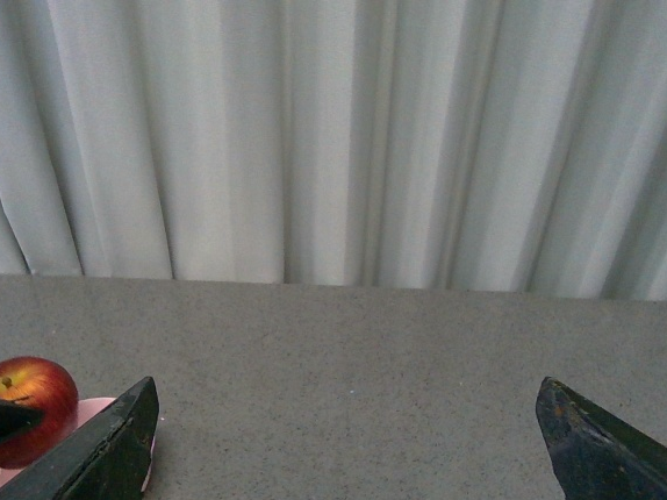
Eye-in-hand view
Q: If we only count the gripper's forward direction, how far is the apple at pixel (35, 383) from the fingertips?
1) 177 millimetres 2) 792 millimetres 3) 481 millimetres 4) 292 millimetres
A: 1)
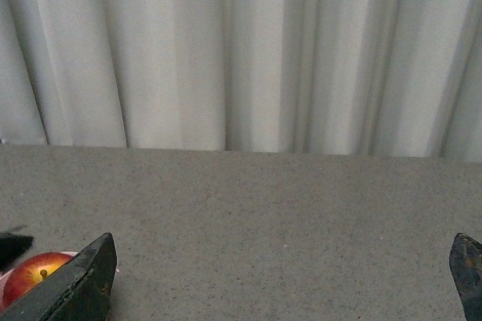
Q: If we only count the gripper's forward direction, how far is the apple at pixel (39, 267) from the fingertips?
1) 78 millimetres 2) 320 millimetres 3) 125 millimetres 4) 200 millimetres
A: 4)
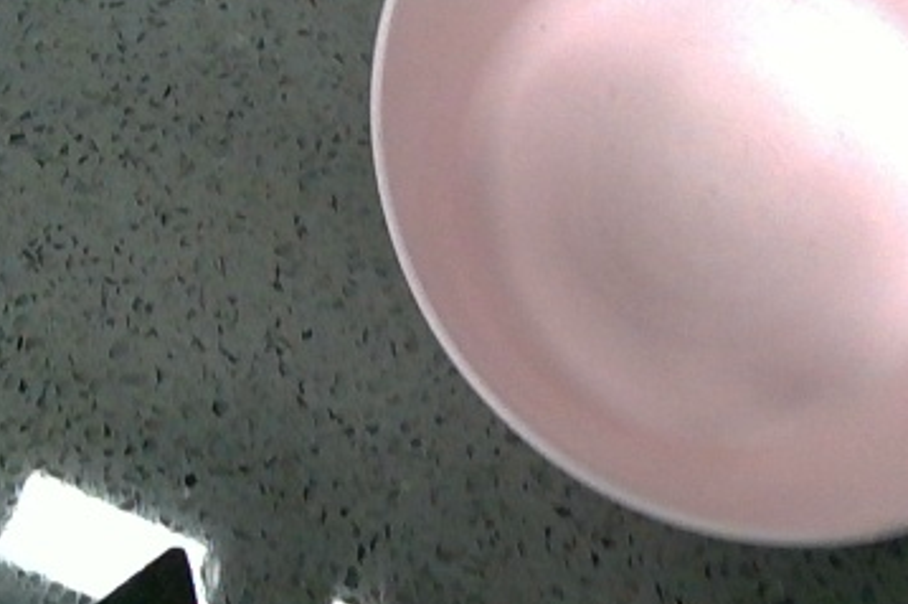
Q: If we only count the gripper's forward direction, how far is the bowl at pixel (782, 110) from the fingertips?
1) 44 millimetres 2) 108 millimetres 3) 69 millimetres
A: 2)
